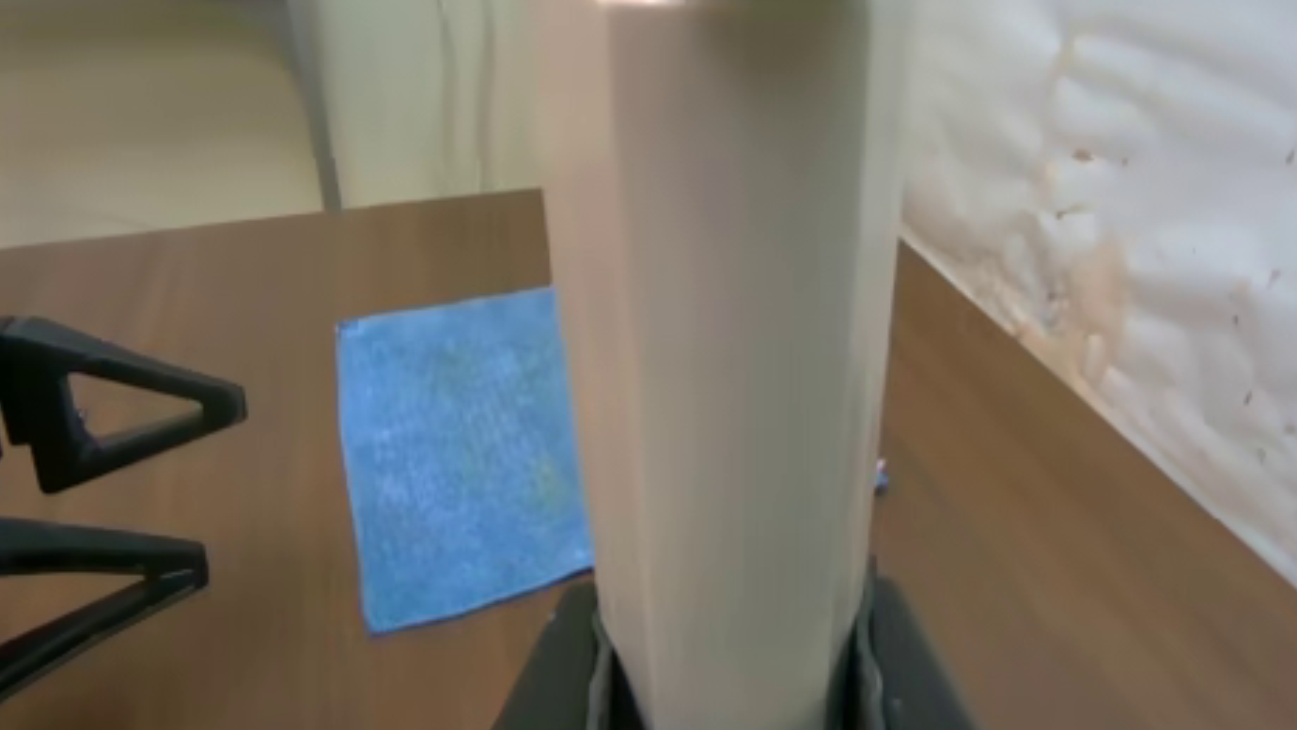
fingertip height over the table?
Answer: 0.319 m
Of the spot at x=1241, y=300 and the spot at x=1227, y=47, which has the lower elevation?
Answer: the spot at x=1241, y=300
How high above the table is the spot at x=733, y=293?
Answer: 0.368 m
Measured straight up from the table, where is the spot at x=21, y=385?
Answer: 0.190 m
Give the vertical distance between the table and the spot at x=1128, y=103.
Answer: 0.206 m
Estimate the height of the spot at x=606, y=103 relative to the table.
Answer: 0.379 m
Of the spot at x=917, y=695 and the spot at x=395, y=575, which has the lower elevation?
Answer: the spot at x=395, y=575
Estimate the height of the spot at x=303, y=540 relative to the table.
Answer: 0.000 m
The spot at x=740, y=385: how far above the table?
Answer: 0.361 m
